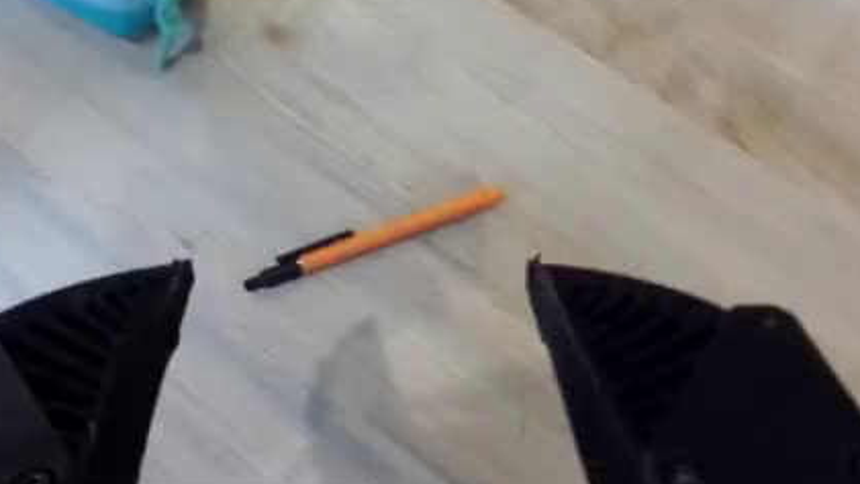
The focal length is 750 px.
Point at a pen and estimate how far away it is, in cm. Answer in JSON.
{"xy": [376, 237], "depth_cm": 39.3}
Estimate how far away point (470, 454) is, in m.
0.38
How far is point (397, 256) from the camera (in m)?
0.40
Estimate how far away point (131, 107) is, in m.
0.43
